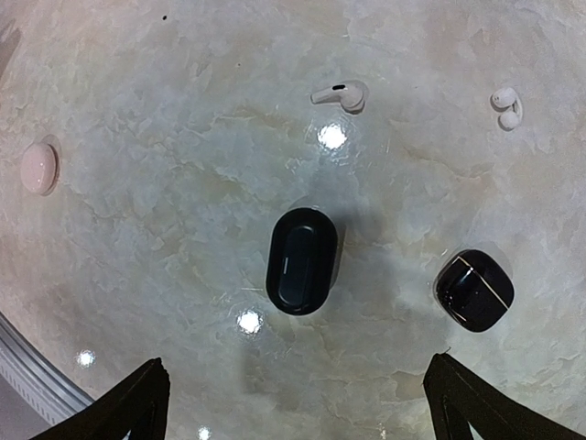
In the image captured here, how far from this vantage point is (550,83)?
0.529 ft

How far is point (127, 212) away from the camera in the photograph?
0.220 metres

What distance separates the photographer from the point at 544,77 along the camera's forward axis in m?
0.162

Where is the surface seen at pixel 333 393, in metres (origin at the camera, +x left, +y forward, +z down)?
(-0.030, 0.209, 0.131)

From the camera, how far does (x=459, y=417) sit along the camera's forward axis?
2.96 inches

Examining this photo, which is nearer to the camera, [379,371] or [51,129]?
[379,371]

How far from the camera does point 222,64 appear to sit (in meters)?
0.197

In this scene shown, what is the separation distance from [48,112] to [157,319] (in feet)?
0.744

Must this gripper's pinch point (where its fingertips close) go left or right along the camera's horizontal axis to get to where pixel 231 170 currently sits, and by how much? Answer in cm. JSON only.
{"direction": "left", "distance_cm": 4.3}

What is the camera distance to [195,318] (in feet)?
0.720

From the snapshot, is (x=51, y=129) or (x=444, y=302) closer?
(x=444, y=302)

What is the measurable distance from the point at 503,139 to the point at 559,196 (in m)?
0.064

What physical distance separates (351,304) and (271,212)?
0.081 meters

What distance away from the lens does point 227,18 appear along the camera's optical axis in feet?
0.635

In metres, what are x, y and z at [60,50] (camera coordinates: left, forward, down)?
(0.234, 0.220, -0.168)

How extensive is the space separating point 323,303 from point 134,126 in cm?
19.0

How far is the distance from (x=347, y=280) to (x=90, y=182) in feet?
0.722

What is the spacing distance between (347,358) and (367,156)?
139mm

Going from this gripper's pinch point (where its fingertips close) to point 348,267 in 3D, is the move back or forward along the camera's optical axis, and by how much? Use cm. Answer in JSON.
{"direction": "forward", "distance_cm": 10.5}

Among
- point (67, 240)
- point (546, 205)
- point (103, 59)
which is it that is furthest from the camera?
point (67, 240)

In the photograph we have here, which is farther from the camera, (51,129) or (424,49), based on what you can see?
(51,129)

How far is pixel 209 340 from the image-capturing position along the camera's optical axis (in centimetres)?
22.0

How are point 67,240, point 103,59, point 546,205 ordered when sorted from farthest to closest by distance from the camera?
point 67,240, point 103,59, point 546,205

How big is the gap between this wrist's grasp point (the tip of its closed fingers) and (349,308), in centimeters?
11.4

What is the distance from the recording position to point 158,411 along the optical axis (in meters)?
0.083

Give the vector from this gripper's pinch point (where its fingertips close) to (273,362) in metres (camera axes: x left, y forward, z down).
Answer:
(0.017, 0.120, 0.053)

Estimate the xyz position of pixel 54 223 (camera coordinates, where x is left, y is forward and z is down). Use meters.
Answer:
(0.228, 0.236, 0.004)
